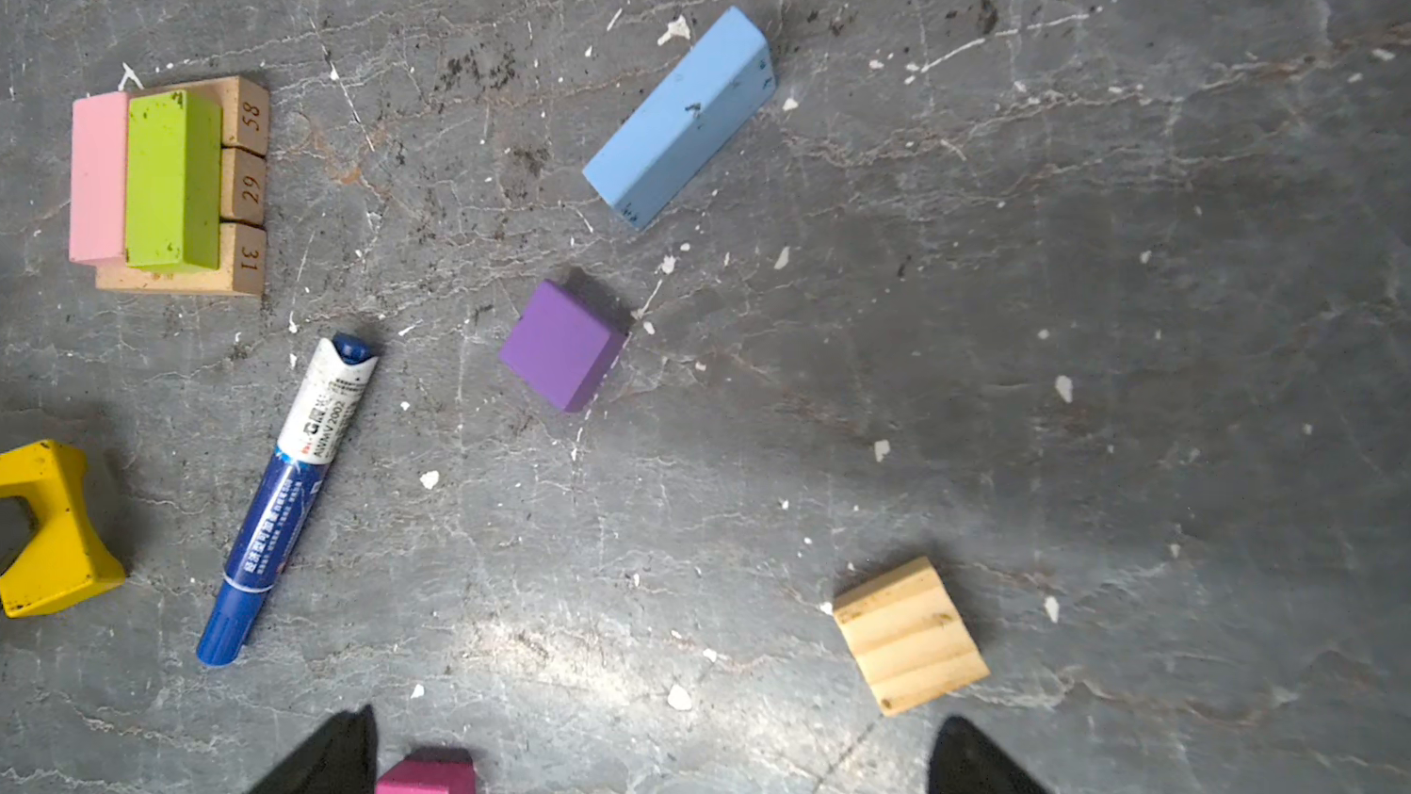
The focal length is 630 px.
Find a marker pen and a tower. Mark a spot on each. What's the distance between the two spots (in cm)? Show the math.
Marker pen: at (291, 491), depth ~ 22.7 cm
Tower: at (178, 189), depth ~ 23.1 cm
Gap across the image ~ 11.2 cm
Depth gap = 23.1 - 22.7 = 0.4 cm
Straight-line distance = sqrt(gap across the image**2 + depth gap**2) = sqrt(11.2**2 + 0.4**2) = 11.2 cm
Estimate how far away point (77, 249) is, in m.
0.246
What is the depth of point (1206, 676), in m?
0.162
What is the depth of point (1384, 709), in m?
0.152
